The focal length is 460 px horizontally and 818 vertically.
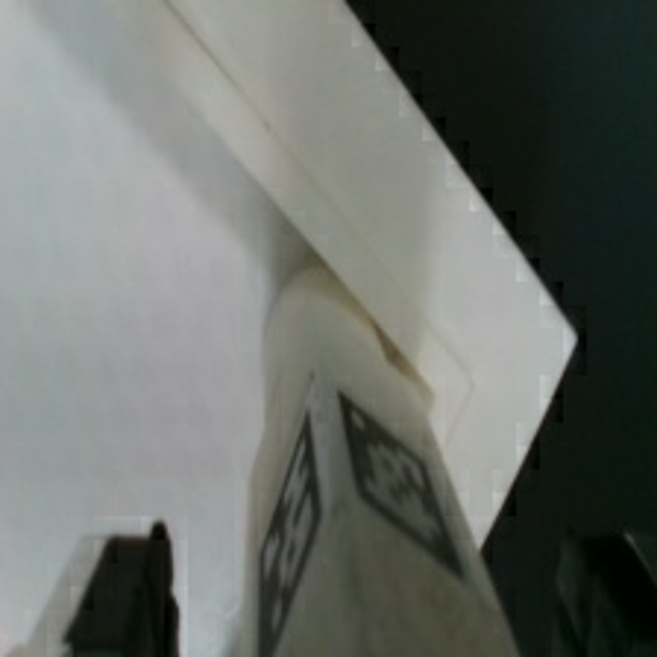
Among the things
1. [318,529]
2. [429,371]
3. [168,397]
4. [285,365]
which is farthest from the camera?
[168,397]

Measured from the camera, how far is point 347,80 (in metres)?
0.097

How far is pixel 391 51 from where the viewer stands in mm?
125

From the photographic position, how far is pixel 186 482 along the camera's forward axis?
0.141 meters

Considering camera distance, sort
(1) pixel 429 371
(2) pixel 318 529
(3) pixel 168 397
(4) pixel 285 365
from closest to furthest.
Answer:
(2) pixel 318 529
(4) pixel 285 365
(1) pixel 429 371
(3) pixel 168 397

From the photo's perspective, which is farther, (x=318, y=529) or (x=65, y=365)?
(x=65, y=365)

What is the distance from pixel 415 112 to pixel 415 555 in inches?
2.20

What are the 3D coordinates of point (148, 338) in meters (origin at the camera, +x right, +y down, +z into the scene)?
(-0.052, 0.002, 0.131)

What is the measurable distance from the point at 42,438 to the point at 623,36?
17.8 centimetres

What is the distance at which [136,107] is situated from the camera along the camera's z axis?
11.8 centimetres

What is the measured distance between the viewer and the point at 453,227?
107 millimetres

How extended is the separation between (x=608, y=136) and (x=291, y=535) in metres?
0.120

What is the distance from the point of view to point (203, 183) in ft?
0.407

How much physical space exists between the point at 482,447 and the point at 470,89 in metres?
0.056

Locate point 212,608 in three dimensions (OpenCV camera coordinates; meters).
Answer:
(-0.039, 0.052, 0.151)

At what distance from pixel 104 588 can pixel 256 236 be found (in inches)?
2.75

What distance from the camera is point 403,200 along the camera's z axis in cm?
10.4

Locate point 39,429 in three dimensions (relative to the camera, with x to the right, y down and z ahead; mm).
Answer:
(-83, 17, 132)

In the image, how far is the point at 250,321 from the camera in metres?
0.134

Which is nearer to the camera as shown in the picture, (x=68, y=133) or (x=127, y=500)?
(x=68, y=133)

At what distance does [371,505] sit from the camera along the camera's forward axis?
2.69 inches

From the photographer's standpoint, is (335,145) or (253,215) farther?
(253,215)
